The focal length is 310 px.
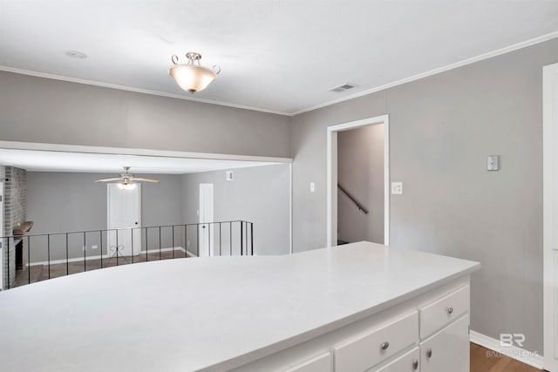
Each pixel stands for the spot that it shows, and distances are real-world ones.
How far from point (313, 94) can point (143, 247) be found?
7562 millimetres

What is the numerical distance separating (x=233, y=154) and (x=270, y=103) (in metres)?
0.85

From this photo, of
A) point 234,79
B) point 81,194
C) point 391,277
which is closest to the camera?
point 391,277

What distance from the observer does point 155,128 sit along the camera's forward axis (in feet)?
11.7

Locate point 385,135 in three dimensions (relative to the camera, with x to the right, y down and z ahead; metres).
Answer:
(1.17, -0.55, 3.38)

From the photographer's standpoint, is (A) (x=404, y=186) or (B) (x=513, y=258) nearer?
(B) (x=513, y=258)

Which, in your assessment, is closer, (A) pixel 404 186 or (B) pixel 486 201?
(B) pixel 486 201

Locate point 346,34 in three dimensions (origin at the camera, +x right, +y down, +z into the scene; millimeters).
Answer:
(490, -1100, 2240)

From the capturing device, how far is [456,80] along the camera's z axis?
2.78 meters

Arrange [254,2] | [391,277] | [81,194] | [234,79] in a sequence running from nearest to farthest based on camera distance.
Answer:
[391,277], [254,2], [234,79], [81,194]

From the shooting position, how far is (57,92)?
3080 mm

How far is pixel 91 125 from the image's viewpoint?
10.6 ft

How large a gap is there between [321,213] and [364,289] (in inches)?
115

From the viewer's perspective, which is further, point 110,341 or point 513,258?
point 513,258

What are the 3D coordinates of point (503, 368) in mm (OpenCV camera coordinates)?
(1672, 1357, 2301)

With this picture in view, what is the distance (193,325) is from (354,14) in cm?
199

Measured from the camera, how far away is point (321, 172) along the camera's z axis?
426 centimetres

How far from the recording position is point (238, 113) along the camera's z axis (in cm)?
420

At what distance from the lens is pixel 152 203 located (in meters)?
9.06

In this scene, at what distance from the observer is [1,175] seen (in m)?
4.96

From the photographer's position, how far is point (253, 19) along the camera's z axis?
2.04m

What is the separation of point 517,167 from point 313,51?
1844 mm

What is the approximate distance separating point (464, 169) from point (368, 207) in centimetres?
206
